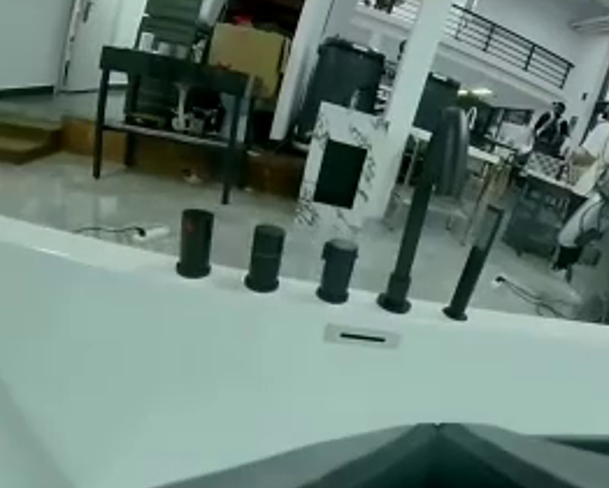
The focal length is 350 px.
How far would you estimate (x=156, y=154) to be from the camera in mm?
2810

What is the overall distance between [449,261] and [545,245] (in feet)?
4.526

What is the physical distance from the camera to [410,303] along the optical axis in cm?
52.4

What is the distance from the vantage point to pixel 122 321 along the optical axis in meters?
0.512

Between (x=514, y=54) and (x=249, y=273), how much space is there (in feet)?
31.728

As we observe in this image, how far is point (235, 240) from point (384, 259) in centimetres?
88.0

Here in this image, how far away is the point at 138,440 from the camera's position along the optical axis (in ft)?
1.833

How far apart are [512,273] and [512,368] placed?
87.16 inches

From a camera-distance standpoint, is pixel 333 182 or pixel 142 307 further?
pixel 333 182

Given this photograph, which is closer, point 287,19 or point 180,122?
point 180,122

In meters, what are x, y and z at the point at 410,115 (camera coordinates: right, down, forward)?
(0.764, -1.012, 2.562)

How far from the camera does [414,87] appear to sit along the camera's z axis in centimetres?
248.6

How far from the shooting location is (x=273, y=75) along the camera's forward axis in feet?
8.552

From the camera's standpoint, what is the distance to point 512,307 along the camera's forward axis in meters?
1.815

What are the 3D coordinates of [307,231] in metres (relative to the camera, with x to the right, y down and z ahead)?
(0.020, -0.082, 2.326)

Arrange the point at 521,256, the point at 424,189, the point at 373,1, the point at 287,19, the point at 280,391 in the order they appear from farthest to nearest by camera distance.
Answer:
the point at 373,1
the point at 287,19
the point at 521,256
the point at 280,391
the point at 424,189

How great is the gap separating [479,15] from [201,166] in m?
7.993

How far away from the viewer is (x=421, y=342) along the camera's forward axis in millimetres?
504

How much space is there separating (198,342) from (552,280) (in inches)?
112.66

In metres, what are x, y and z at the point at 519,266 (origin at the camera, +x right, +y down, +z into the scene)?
(1.753, 0.178, 2.534)

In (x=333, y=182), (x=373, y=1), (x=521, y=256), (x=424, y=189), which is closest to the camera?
(x=424, y=189)

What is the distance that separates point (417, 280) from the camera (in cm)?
195.2

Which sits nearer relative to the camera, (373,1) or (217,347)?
(217,347)
